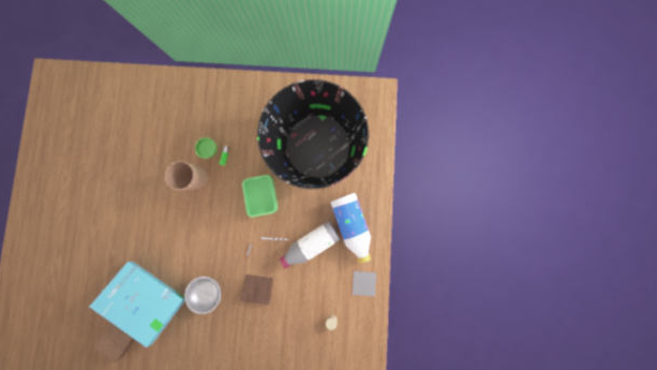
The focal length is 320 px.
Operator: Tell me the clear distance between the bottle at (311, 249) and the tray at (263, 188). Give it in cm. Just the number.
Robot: 9
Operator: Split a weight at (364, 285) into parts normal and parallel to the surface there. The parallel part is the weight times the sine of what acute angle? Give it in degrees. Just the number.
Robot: 0
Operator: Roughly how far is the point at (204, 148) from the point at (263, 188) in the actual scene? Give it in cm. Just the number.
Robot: 19
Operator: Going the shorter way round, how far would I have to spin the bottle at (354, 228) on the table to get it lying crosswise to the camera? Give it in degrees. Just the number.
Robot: 71
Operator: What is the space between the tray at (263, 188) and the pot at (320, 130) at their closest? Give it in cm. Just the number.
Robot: 6
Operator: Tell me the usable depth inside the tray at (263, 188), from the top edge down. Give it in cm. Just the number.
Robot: 2
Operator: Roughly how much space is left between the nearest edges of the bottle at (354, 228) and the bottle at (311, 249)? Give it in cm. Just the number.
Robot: 1
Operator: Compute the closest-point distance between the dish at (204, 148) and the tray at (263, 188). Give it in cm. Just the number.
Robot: 11
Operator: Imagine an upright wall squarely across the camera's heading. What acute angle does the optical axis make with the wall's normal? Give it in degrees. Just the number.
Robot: 87
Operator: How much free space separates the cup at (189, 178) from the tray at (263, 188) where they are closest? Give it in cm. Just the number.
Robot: 9
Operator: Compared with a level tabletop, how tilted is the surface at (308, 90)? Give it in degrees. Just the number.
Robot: 79
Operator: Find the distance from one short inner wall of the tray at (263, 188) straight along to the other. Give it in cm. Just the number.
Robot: 9
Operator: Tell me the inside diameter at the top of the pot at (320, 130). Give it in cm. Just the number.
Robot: 23
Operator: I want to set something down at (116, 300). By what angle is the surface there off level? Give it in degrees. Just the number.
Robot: 16
